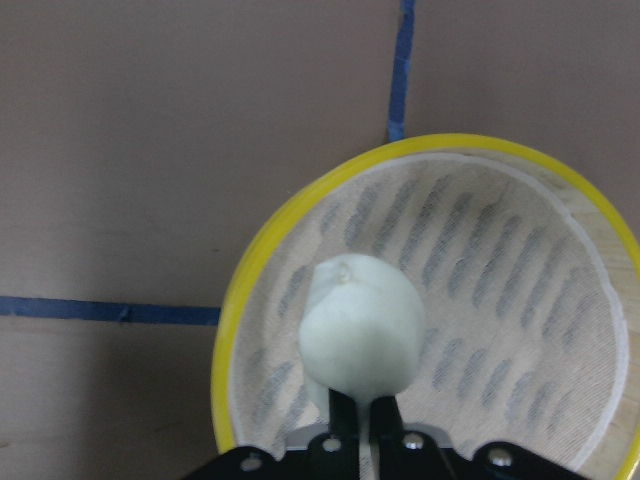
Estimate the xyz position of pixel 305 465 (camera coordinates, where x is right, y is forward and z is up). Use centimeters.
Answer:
(-0.4, 10.8, -5.2)

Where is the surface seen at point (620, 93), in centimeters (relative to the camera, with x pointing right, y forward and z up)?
(18.8, 29.2, 9.4)

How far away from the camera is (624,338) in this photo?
0.745 feet

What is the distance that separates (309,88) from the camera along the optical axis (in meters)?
0.260

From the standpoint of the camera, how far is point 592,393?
0.743 ft

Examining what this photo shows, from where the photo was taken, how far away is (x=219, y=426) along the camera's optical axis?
205 mm

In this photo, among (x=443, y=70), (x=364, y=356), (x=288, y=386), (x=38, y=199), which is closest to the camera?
(x=364, y=356)

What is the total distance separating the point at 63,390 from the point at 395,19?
0.273 meters

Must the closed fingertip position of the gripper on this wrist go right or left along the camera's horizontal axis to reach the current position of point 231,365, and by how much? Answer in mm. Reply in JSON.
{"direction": "left", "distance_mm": 51}

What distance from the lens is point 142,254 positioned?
24.7cm

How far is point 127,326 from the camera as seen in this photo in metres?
0.247

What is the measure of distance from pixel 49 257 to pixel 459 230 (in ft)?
0.699

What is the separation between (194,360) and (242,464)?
157 millimetres

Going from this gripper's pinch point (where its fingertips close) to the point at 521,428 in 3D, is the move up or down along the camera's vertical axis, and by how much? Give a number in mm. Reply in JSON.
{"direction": "down", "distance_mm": 36}

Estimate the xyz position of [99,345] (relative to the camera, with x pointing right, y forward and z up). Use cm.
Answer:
(-11.8, 24.4, -5.5)

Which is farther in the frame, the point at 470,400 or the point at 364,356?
the point at 470,400

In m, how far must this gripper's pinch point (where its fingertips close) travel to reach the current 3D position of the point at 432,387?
0.093

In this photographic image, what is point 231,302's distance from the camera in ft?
0.649

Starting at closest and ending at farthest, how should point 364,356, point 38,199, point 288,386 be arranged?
1. point 364,356
2. point 288,386
3. point 38,199

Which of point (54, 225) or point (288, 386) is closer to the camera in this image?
point (288, 386)

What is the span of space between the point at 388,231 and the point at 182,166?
0.116m

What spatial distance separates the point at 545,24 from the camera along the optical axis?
0.929ft

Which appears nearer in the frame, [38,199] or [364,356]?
[364,356]

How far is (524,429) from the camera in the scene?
23.2 centimetres

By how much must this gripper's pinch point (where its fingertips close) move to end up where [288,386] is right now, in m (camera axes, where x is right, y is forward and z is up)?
(-0.028, 0.058, -0.011)

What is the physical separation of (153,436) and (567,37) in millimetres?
337

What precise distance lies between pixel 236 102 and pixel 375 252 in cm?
11.2
